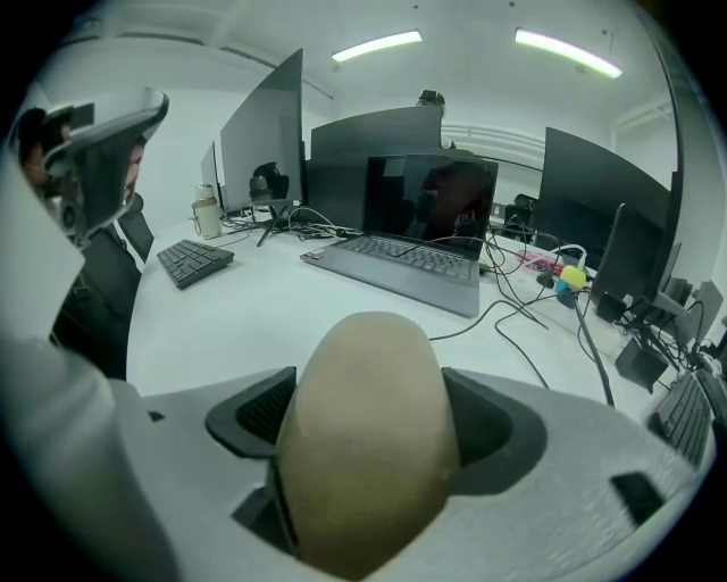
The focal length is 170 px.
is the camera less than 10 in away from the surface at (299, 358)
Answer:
Yes.
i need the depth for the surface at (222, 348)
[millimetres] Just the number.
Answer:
146
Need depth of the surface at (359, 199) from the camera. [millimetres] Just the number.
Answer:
497
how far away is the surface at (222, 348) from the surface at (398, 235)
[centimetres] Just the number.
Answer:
42.2
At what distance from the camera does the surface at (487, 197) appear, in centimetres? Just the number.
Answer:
29.0
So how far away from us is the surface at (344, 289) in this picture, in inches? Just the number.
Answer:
9.9
